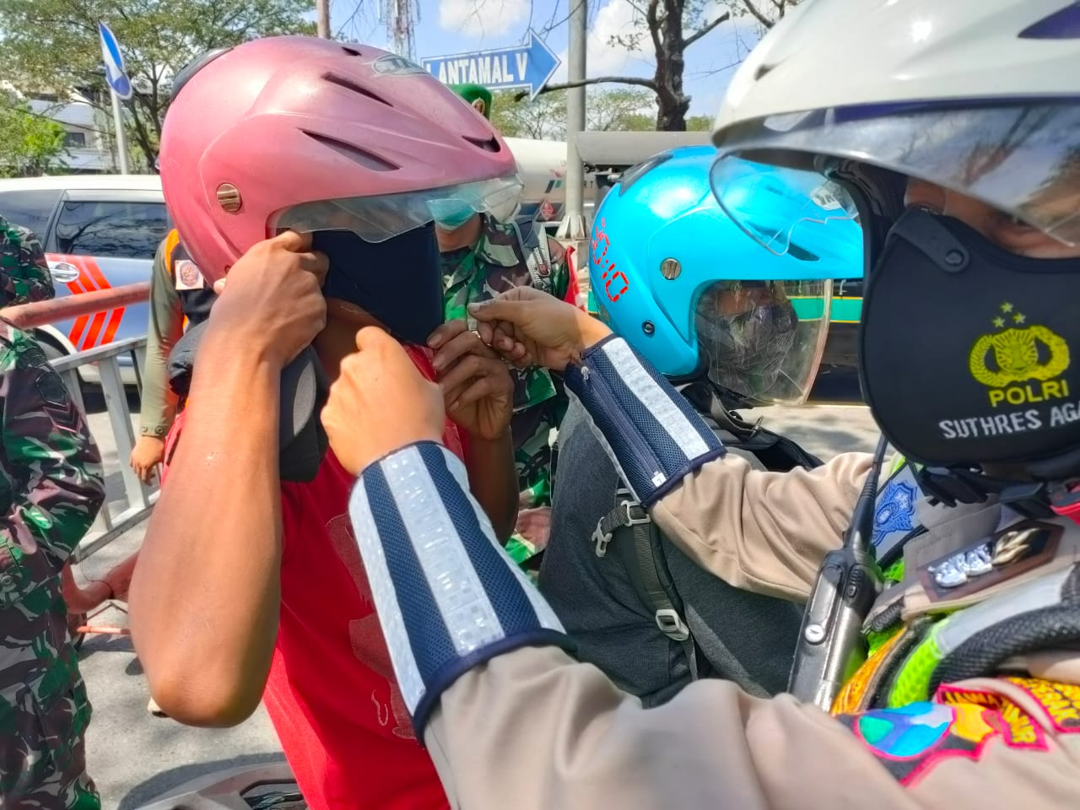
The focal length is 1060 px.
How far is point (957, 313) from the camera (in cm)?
69.5
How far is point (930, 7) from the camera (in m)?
0.657
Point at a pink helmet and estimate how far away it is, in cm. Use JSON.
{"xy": [319, 147], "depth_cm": 79.7}
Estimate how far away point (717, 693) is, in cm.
62.0
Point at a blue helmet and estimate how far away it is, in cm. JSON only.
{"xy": [718, 276], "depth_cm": 127.4}
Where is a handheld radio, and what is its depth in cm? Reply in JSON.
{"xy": [839, 605], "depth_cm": 83.1}
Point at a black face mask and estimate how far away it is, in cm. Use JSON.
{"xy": [388, 278], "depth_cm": 89.0}
